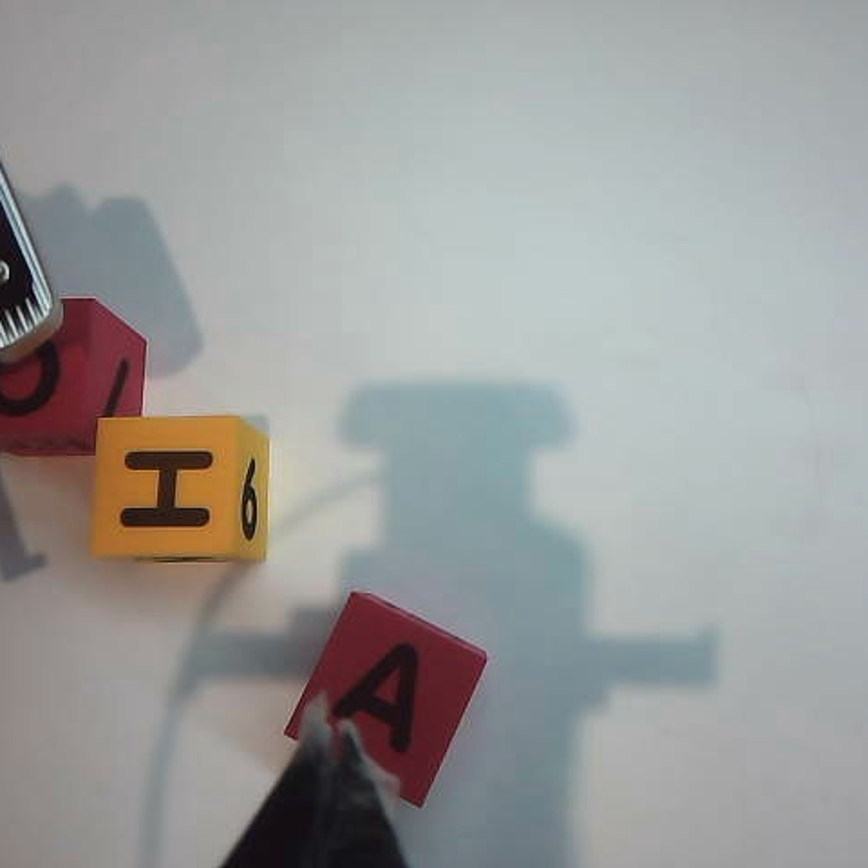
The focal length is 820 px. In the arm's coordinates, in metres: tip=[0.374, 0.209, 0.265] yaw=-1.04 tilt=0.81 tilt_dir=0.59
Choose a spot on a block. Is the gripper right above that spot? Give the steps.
Block: at (396, 695)
Going straight down, the gripper lands at: (419, 685)
Offset right in the picture ≈ -0.006 m
Offset up in the picture ≈ -0.003 m
Picture right, in the arm's axes = (cos(yaw), sin(yaw)) = (cos(-1.04), sin(-1.04)) = (0.506, -0.862)
Picture up, in the arm's axes = (-sin(yaw), cos(yaw)) = (0.862, 0.506)
Move = offset right * picture right + offset up * picture up = -0.006 * (0.506, -0.862) + (-0.003) * (0.862, 0.506) = (-0.006, 0.004) m
Target = tip + move = (0.374, 0.209) + (-0.006, 0.004) = (0.368, 0.213) m
Length of the move = sqrt((-0.006)^2 + 0.004^2) = 0.007 m
Lined up (within 0.02 m)? 0.007 < 0.02, so yes
